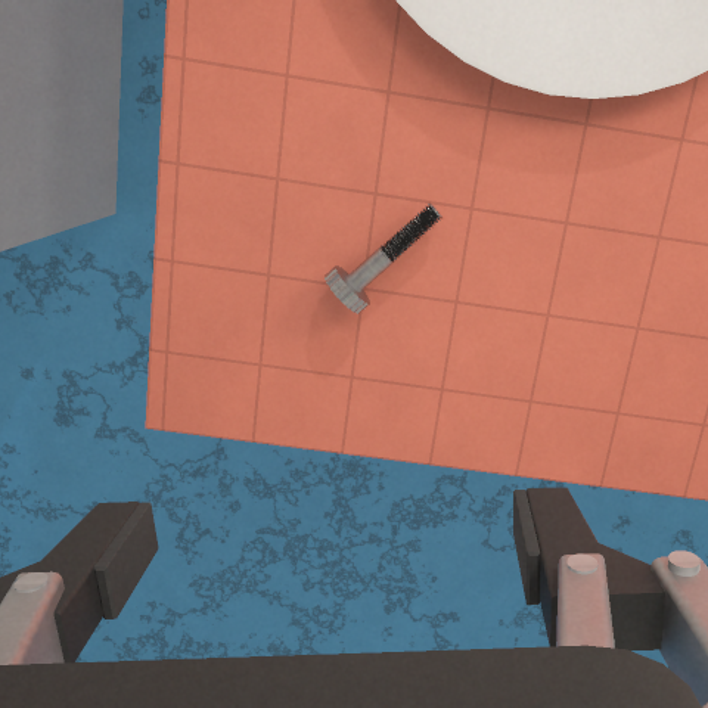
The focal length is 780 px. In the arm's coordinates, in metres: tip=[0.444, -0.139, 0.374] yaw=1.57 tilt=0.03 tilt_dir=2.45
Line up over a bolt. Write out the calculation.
Bolt: at (378, 261)
Where the gripper would land: (387, 252)
Offset right in the image ≈ -0.005 m
Offset up in the image ≈ -0.005 m
Image right, in the arm's axes = (cos(yaw), sin(yaw)) = (cos(1.57), sin(1.57)) = (0.001, 1.000)
Image up, in the arm's axes = (-sin(yaw), cos(yaw)) = (-1.000, 0.001)
Move = offset right · image right + offset up · image up = -0.005 · (0.001, 1.000) + (-0.005) · (-1.000, 0.001) = (0.005, -0.005) m
Target = tip + move = (0.444, -0.139) + (0.005, -0.005) = (0.449, -0.144) m
Length of the move = √(0.005² + (-0.005)²) = 0.007 m
Lined up before moving (within 0.02 m)? 0.007 < 0.02, so yes
